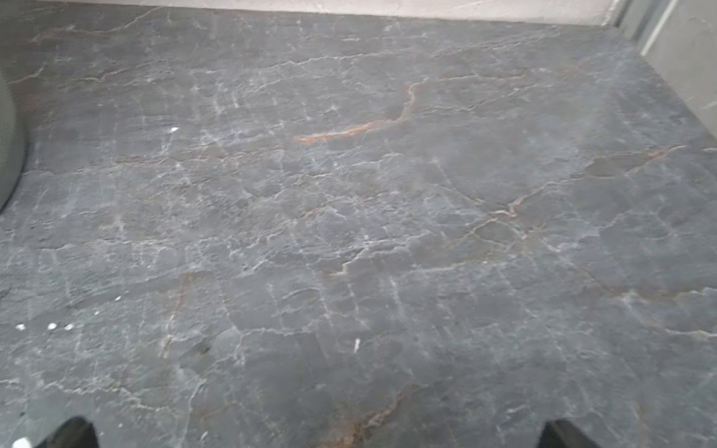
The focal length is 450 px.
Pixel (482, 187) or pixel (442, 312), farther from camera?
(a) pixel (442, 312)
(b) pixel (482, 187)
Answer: (b)
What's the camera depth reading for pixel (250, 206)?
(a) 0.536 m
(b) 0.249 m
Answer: (b)
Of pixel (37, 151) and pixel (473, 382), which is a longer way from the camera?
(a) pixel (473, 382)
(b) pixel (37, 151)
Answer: (b)
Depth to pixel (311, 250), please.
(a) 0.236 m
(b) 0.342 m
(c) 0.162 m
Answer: (a)
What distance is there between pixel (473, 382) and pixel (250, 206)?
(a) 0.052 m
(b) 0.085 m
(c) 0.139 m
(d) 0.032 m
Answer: (c)
